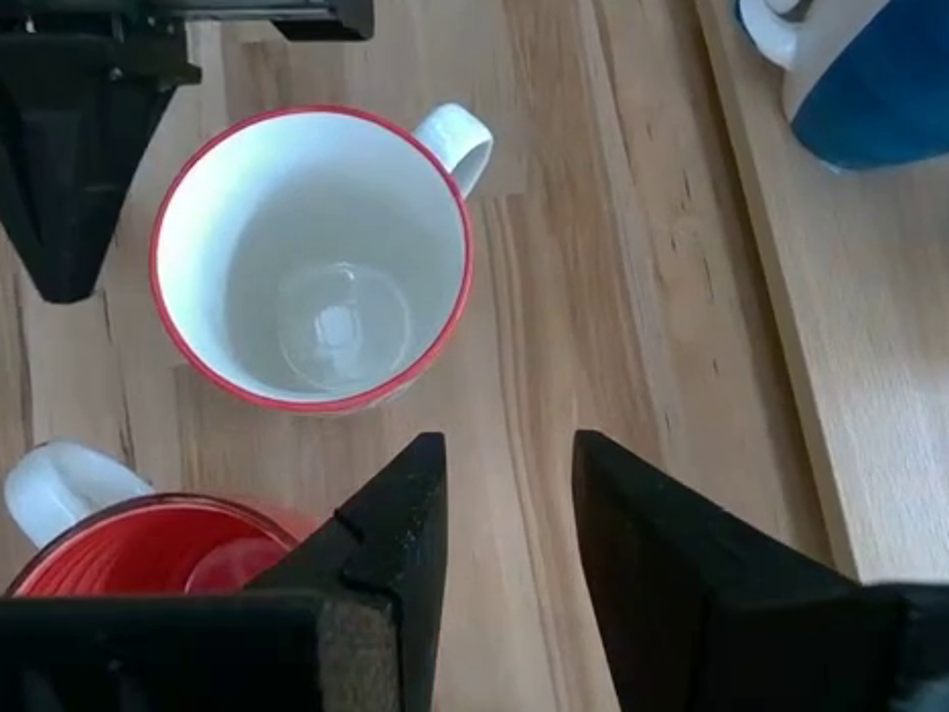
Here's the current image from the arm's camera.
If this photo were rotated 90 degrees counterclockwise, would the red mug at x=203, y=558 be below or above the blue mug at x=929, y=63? Below.
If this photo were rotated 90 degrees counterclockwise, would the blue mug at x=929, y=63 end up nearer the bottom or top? Top.
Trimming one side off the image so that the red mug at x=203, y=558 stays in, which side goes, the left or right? Right.
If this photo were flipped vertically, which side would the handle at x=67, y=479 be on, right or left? Left.
